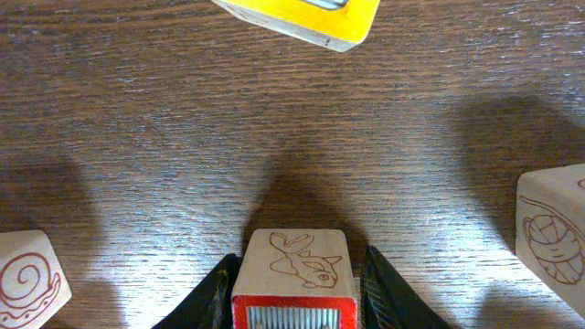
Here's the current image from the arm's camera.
estimated depth of the spot at (557, 129): 8.1 centimeters
lens-to-spot at (459, 249) distance: 9.4 centimeters
more distant of the spot at (244, 111) / the spot at (184, 280): the spot at (184, 280)
the spot at (89, 228) z distance from camera: 10.3 centimeters
distance from camera to the spot at (299, 38): 7.9 centimeters
